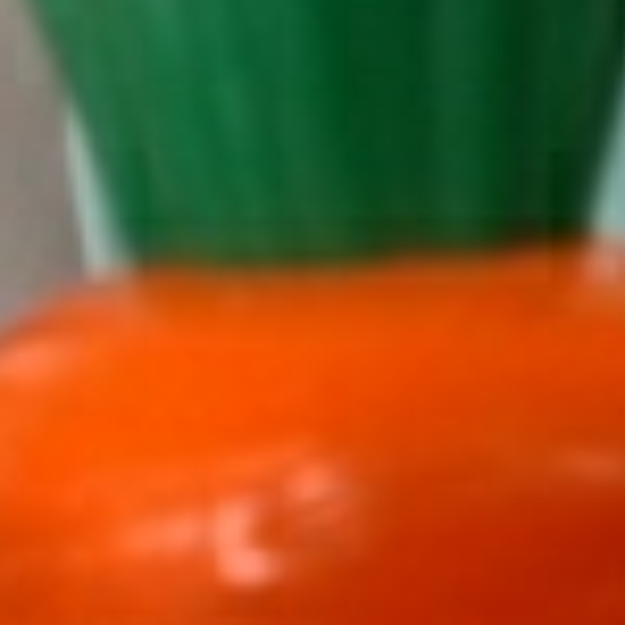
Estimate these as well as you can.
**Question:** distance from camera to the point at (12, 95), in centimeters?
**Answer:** 17 cm

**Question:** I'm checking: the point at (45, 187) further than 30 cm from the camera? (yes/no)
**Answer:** no

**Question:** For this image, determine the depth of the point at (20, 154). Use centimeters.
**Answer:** 17 cm

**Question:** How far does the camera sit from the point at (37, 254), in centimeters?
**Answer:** 17 cm

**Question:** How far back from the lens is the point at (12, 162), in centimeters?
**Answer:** 17 cm

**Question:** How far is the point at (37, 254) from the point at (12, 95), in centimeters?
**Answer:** 2 cm

